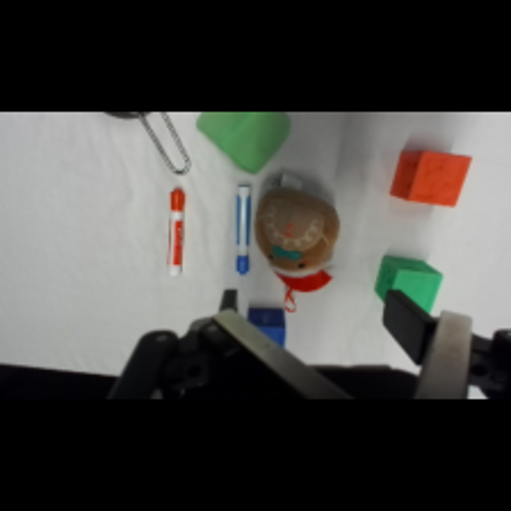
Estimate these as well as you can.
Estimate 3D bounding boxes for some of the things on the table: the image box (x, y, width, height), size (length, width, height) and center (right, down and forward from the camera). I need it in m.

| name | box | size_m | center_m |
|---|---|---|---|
| brown plush toy | [256, 189, 84, 124] | [0.146, 0.094, 0.077] | [0.047, -0.007, 0.347] |
| red cube | [390, 151, 82, 57] | [0.061, 0.054, 0.053] | [0.199, -0.091, 0.326] |
| green cube | [376, 256, 67, 57] | [0.058, 0.056, 0.057] | [0.195, 0.033, 0.362] |

